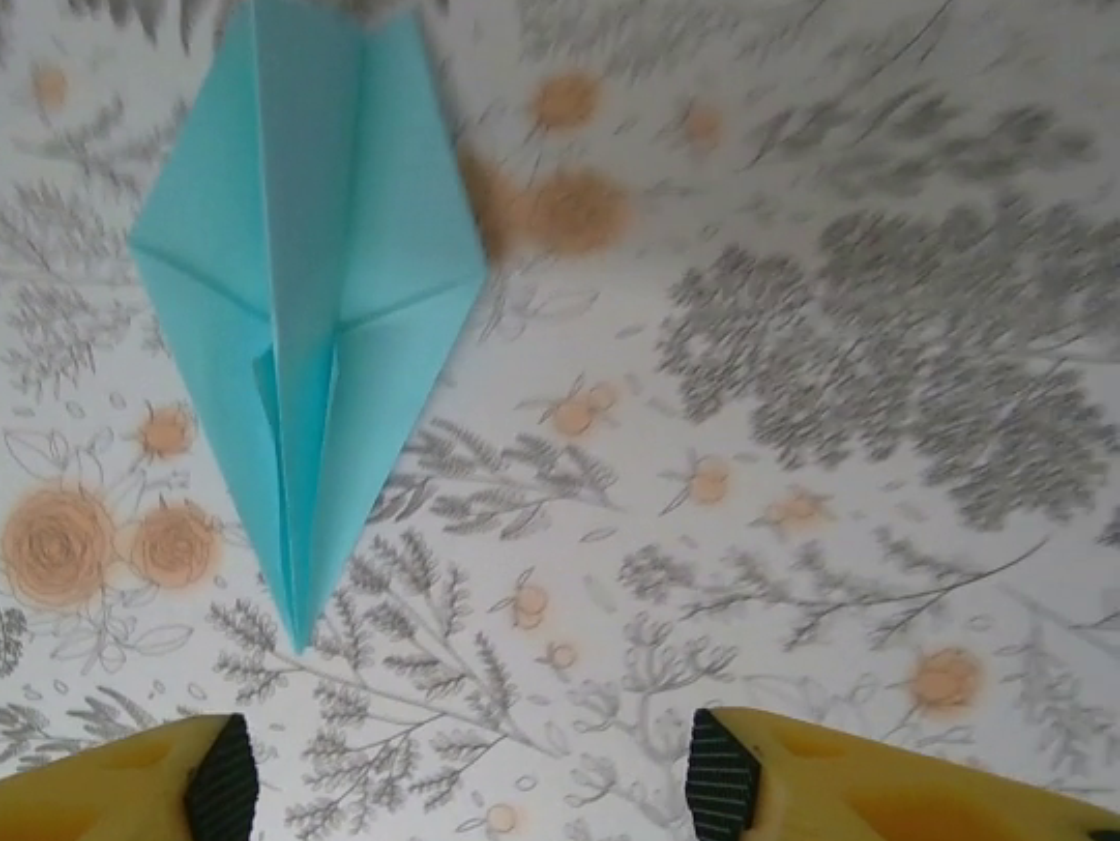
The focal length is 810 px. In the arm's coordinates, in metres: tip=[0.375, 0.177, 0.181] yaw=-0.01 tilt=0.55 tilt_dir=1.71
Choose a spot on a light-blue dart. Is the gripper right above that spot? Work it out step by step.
Light-blue dart: at (303, 297)
Going straight down, the gripper lands at: (516, 605)
Offset right in the image ≈ -0.061 m
Offset up in the image ≈ 0.094 m
Image right, in the arm's axes = (cos(yaw), sin(yaw)) = (cos(-0.01), sin(-0.01)) = (1.000, -0.010)
Image up, in the arm's axes = (-sin(yaw), cos(yaw)) = (0.010, 1.000)
Move = offset right × image right + offset up × image up = -0.061 × (1.000, -0.010) + 0.094 × (0.010, 1.000) = (-0.060, 0.095) m
New position = tip + move = (0.375, 0.177) + (-0.060, 0.095) = (0.315, 0.272) m
Length of the move = √((-0.060)² + 0.095²) = 0.112 m
Lined up (within 0.02 m)? 0.112 ≥ 0.02, so no
